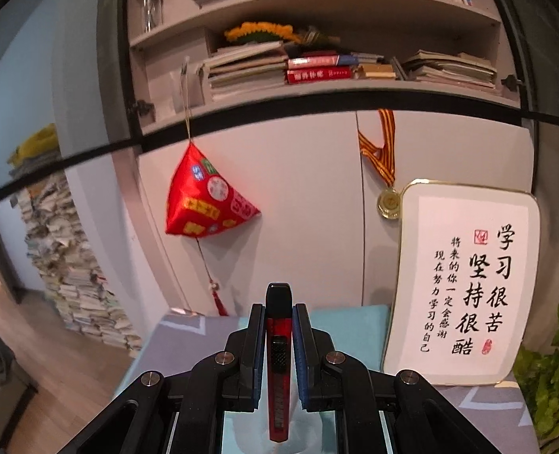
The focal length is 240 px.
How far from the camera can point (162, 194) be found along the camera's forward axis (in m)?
0.554

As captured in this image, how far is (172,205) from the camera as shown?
0.409 meters

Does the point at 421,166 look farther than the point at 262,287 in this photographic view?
No

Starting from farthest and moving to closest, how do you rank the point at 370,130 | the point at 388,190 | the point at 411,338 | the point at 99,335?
the point at 99,335
the point at 388,190
the point at 370,130
the point at 411,338

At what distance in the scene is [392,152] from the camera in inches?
17.52

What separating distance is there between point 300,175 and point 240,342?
445 mm

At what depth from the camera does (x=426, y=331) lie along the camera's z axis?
0.222 metres

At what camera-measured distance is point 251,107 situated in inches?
18.59

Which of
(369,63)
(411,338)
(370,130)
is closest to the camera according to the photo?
(411,338)

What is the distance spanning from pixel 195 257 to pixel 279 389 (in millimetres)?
560

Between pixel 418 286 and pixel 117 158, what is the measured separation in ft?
2.082

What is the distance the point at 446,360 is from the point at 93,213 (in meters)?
0.810

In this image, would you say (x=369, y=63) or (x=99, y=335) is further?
(x=99, y=335)

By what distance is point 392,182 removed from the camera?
462mm

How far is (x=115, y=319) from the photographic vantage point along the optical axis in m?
0.859

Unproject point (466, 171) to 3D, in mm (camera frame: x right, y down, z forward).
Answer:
(433, -139, 434)

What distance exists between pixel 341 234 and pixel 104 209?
605 millimetres

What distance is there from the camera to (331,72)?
42.3 centimetres

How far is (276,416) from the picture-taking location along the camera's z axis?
102mm

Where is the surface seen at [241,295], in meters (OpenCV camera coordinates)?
(-0.105, 0.189, 0.652)

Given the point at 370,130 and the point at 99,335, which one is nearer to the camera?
the point at 370,130

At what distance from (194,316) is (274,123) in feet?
1.335

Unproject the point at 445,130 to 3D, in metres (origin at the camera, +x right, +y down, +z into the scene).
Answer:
(0.356, -0.218, 0.410)
